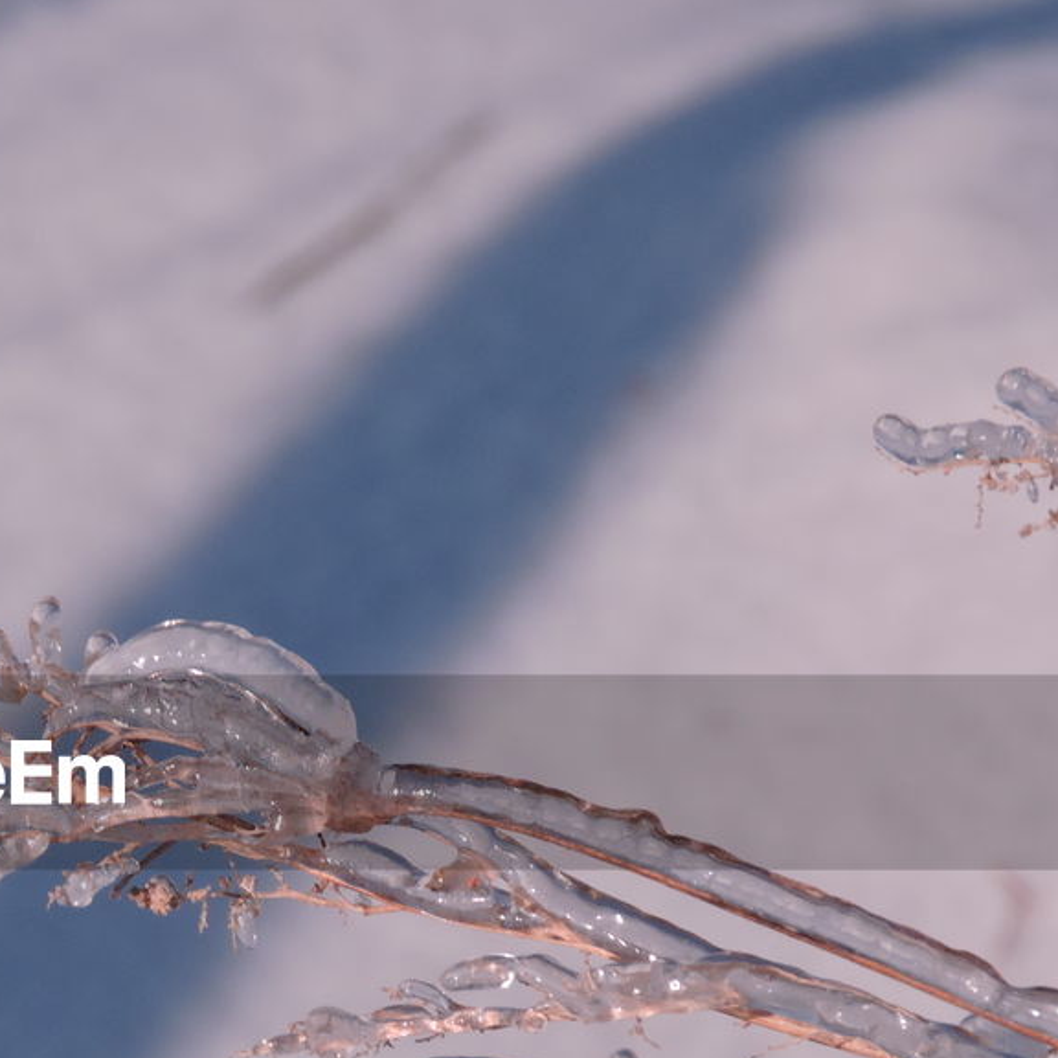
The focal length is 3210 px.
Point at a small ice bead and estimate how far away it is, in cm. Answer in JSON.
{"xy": [234, 667], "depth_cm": 24.6}
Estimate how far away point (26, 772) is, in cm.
23.8
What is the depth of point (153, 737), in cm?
24.2
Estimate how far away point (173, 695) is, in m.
0.24
